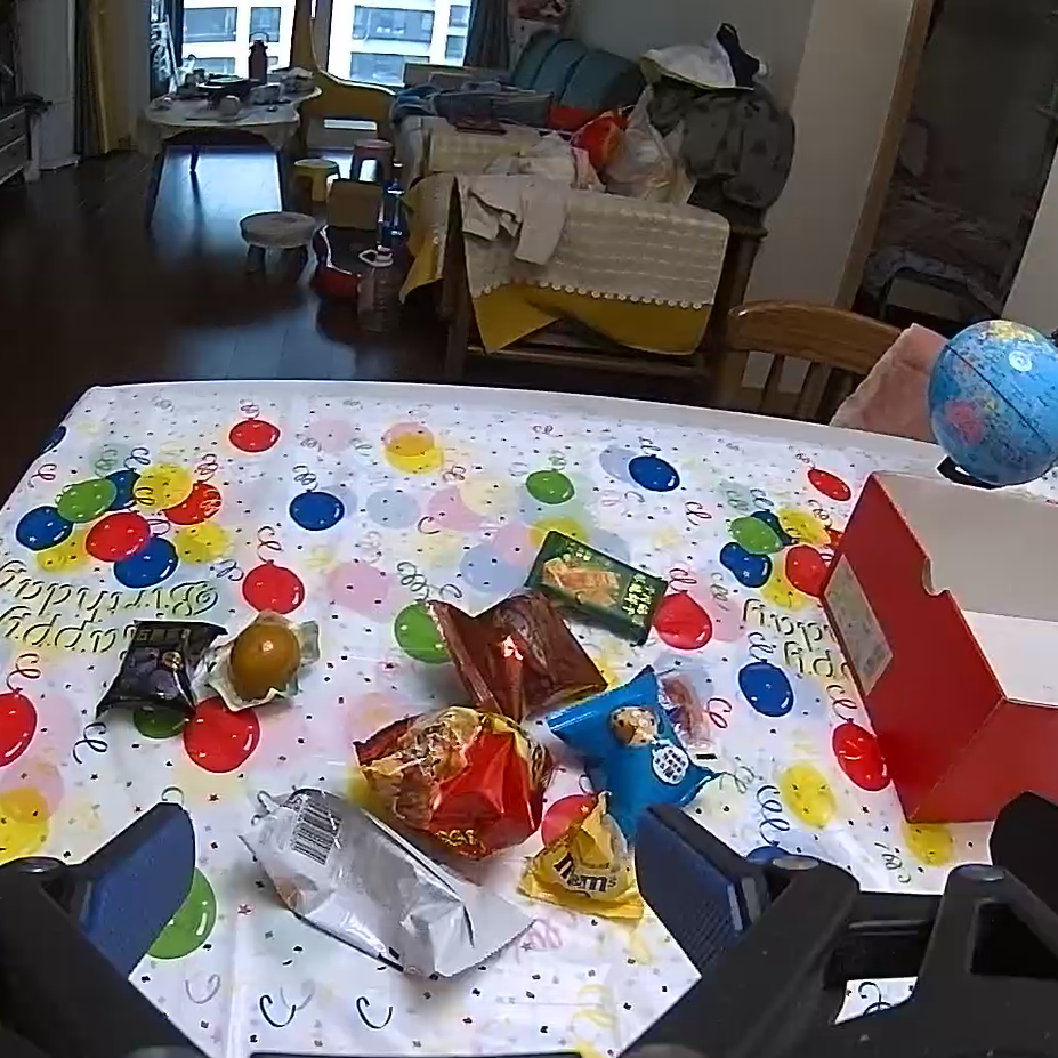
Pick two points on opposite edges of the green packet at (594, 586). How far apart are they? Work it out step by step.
True size ~ 8.3 cm
Edge pixels: (536, 559), (653, 613)
Size in pixels = sqrt((653 - 536)**2 + (613 - 559)**2) = 129 px
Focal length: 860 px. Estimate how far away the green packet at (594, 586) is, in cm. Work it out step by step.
Distance from the camera = focal length * true size / size in pixels = 860 * 8.3 / 129 = 55.3 cm
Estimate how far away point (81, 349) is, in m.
2.313
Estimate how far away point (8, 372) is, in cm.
219.0
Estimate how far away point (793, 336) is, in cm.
100.2
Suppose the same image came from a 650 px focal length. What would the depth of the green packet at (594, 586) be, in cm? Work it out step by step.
Distance from the camera = focal length * true size / size in pixels = 650 * 8.3 / 129 = 41.8 cm
